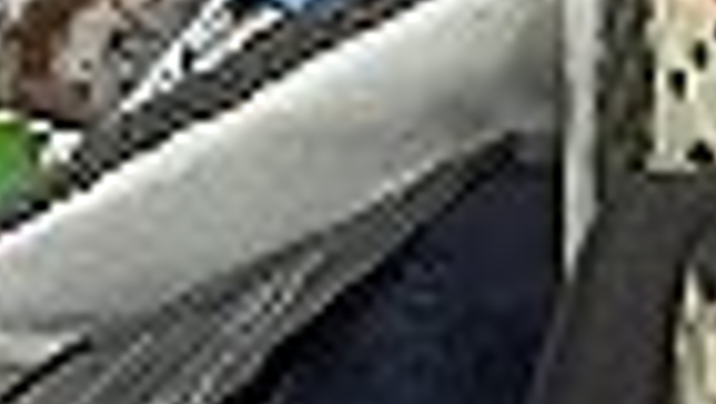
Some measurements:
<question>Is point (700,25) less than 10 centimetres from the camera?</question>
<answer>No.</answer>
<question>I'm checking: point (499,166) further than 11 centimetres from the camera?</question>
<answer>Yes.</answer>
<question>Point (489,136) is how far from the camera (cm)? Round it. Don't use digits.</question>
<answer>Twenty-seven centimetres.</answer>
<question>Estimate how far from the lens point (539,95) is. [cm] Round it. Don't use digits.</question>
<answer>Twenty-six centimetres.</answer>
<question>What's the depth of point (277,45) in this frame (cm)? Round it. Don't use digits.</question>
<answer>Twenty-seven centimetres.</answer>
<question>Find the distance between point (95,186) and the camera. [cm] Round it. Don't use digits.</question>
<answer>Thirty-one centimetres.</answer>
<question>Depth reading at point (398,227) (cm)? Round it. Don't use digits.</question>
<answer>Twenty-eight centimetres.</answer>
